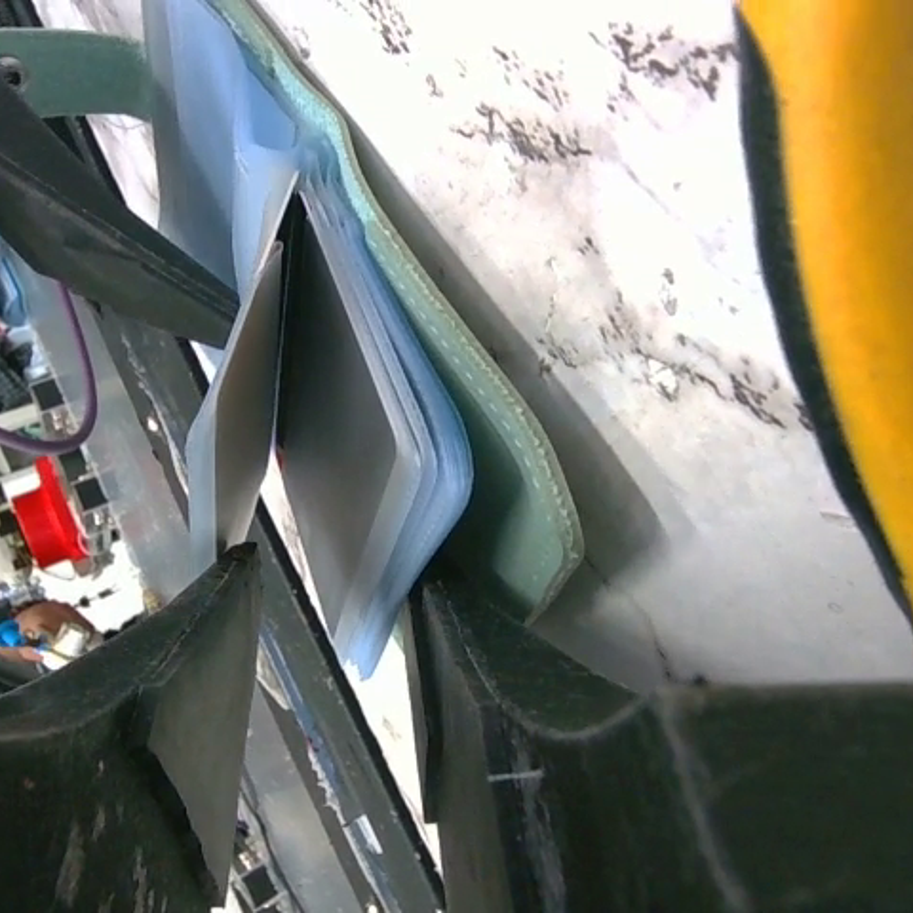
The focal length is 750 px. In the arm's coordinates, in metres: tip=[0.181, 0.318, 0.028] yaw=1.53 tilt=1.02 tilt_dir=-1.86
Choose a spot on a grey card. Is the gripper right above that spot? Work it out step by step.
Grey card: pixel (331, 428)
Going straight down, the gripper lands at: (346, 555)
Offset right in the picture ≈ -0.011 m
Offset up in the picture ≈ 0.023 m
Picture right, in the arm's axes = (cos(yaw), sin(yaw)) = (cos(1.53), sin(1.53)) = (0.041, 0.999)
Picture up, in the arm's axes = (-sin(yaw), cos(yaw)) = (-0.999, 0.041)
Move = offset right · picture right + offset up · picture up = -0.011 · (0.041, 0.999) + 0.023 · (-0.999, 0.041) = (-0.023, -0.010) m
Target = tip + move = (0.181, 0.318) + (-0.023, -0.010) = (0.158, 0.308) m
Length of the move = √((-0.023)² + (-0.010)²) = 0.025 m
Lined up (within 0.02 m)? 0.025 ≥ 0.02, so no
